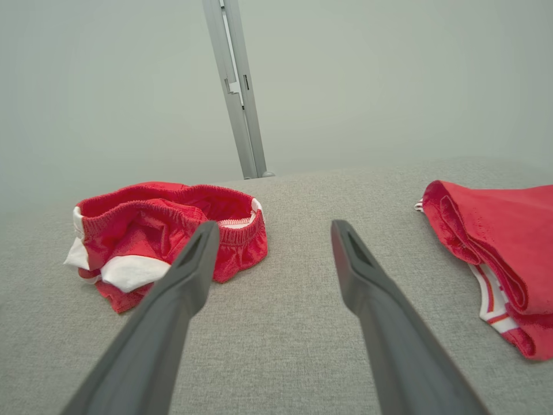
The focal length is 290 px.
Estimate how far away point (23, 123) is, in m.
0.81
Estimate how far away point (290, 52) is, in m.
0.66
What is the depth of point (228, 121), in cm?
75.2
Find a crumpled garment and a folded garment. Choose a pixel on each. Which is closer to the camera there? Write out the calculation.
Crumpled garment: at (166, 230), depth ≈ 25.9 cm
Folded garment: at (540, 248), depth ≈ 21.4 cm
Comparison: 21.4 < 25.9
Closer to the camera: folded garment
